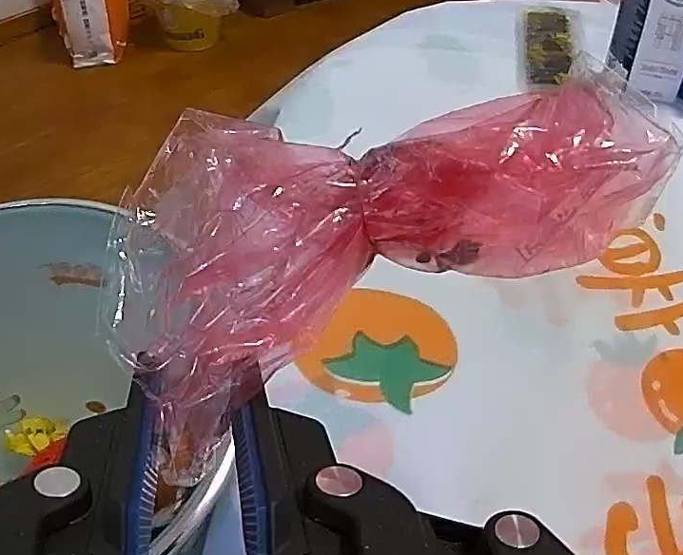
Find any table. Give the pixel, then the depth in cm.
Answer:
(528, 458), 20.0 centimeters
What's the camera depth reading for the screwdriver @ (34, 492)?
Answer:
I can't answer that: there isn't a screwdriver in the photo.
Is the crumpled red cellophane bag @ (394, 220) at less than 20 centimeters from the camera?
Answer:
Yep.
